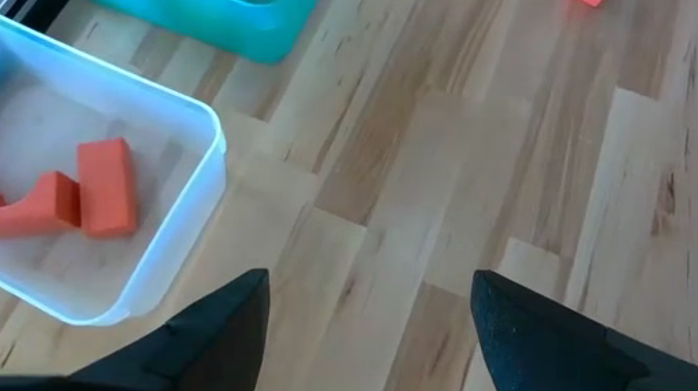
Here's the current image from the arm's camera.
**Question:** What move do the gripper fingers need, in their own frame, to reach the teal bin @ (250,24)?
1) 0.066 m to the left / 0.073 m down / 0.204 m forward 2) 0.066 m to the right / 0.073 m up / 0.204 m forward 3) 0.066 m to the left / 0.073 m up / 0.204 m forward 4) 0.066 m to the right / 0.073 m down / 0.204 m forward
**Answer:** 3)

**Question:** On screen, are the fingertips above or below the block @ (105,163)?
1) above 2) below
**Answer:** 2)

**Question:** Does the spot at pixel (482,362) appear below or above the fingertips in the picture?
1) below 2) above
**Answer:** 1)

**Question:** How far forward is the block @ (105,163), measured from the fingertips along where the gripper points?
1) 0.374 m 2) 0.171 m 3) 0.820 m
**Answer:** 2)

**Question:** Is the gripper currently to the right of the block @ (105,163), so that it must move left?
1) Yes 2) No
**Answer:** 1)

